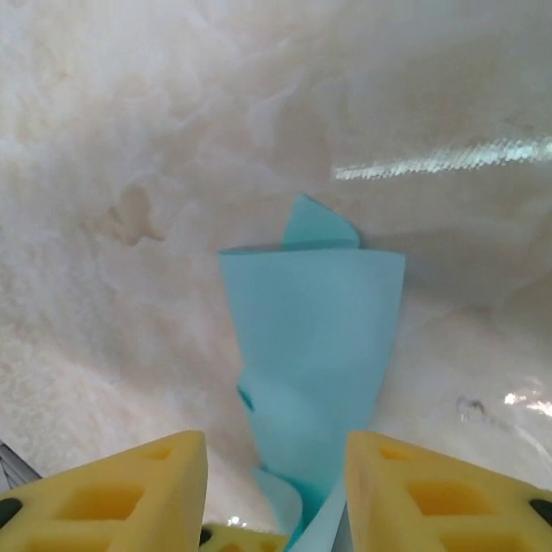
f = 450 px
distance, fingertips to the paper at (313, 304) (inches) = 2.5
